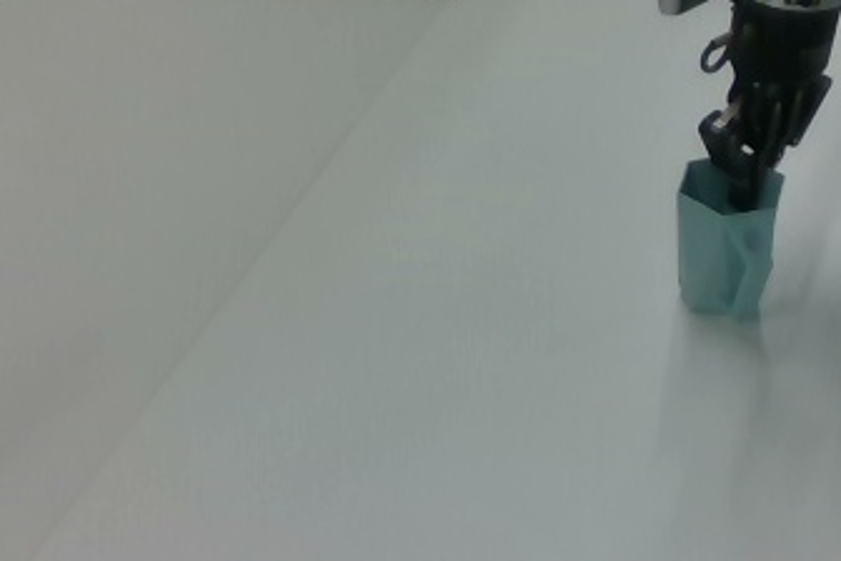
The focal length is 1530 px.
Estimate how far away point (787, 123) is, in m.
1.154
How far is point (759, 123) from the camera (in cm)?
113.4
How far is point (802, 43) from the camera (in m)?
1.075
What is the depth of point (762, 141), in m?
1.141
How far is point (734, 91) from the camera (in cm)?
111.7
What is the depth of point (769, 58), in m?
1.087
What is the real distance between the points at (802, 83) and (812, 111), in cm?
4.8
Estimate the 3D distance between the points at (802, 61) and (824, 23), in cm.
3.0
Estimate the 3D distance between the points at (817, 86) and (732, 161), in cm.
10.0
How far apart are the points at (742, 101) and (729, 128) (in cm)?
2.5
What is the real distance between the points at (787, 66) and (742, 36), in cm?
3.9
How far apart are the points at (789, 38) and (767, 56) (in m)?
0.021
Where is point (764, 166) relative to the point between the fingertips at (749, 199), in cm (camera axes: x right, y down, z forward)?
0.9, -2.4, -1.4
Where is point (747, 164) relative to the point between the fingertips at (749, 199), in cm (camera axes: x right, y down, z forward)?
-1.4, -2.2, -5.5
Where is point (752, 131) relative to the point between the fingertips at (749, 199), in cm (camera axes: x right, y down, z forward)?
-0.9, -4.7, -5.2
